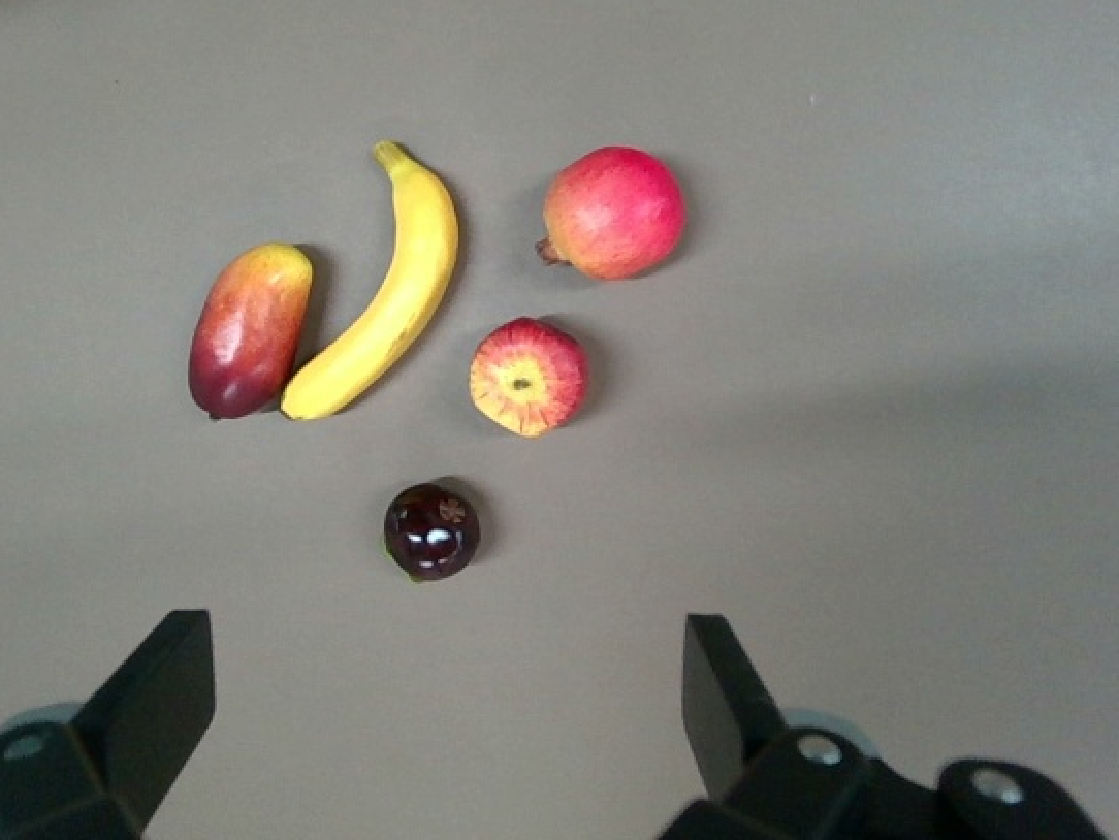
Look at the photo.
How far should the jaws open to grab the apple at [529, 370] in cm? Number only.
7
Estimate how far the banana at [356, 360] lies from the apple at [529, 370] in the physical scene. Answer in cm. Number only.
12
